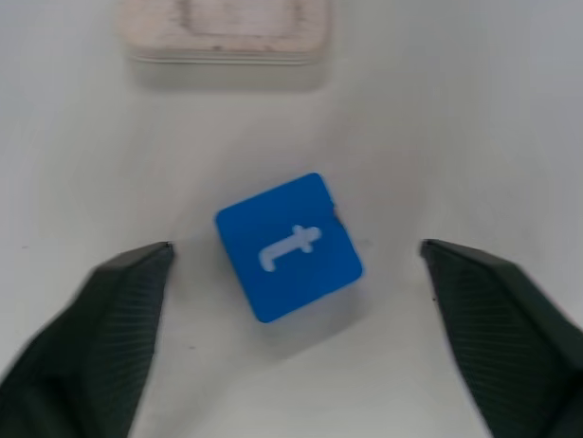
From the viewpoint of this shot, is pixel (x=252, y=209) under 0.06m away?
No

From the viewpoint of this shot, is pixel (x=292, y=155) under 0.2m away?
Yes

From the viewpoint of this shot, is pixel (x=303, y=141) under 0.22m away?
Yes

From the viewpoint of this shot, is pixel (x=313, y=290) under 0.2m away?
Yes

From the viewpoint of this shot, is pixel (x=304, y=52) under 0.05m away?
No

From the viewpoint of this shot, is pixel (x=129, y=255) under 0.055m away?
No

